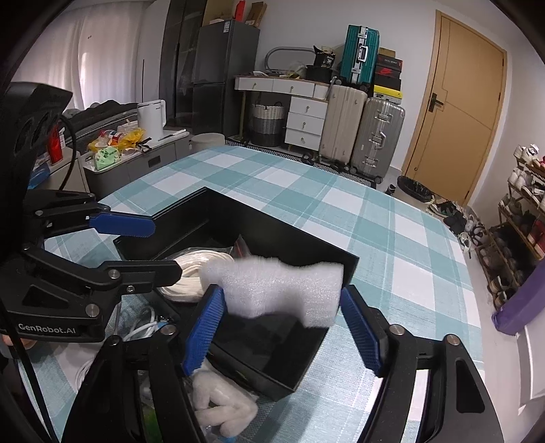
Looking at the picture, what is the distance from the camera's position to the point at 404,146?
179.0 centimetres

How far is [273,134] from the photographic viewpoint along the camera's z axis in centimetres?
191.8

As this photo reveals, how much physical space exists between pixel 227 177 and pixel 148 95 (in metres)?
3.30

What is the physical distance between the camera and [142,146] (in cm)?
73.3

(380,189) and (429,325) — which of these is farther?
(380,189)

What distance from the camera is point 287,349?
6.54 inches

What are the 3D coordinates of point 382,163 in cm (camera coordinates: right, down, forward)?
(85.7, -62.3, 158.2)

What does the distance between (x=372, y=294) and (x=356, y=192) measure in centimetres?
27.0

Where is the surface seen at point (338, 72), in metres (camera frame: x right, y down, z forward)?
(0.489, -1.452, 1.383)

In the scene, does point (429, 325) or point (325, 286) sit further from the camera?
point (429, 325)

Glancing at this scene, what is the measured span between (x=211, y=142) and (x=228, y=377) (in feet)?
5.34

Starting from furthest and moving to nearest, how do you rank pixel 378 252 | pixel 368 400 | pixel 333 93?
pixel 333 93, pixel 378 252, pixel 368 400

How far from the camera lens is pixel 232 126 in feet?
6.79

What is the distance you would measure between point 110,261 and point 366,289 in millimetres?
250

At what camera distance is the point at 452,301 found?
0.23 metres

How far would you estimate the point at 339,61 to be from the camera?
132.1 cm

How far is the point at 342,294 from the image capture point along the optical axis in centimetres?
10.7

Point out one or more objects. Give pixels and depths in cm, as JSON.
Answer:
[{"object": "black lid", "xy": [273, 351], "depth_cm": 16.4}]
